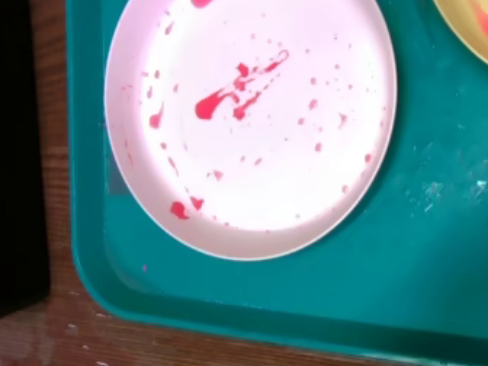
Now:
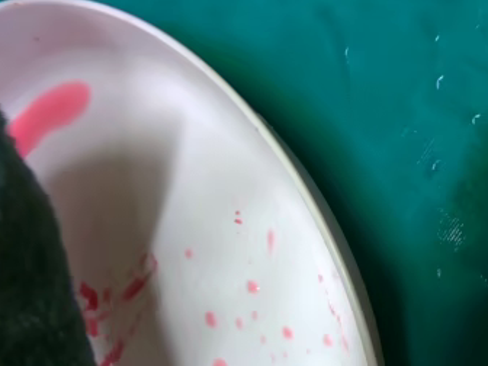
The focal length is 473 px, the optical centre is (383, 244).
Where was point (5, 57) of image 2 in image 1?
out of view
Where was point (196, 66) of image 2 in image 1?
out of view
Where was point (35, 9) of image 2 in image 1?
out of view
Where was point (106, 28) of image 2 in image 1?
out of view
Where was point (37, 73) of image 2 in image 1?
out of view
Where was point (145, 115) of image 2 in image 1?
out of view
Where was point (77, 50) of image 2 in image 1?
out of view
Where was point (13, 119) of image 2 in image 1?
out of view
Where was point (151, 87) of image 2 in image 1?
out of view
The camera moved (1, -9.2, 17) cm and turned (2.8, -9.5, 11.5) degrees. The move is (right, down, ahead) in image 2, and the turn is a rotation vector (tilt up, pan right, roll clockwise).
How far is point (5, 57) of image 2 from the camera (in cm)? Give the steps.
Match in image 1: out of view, so can't triangulate
Depth by eye ≈ 12.7 cm
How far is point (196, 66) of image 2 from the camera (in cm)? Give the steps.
Match in image 1: out of view, so can't triangulate
Depth by eye ≈ 10.9 cm
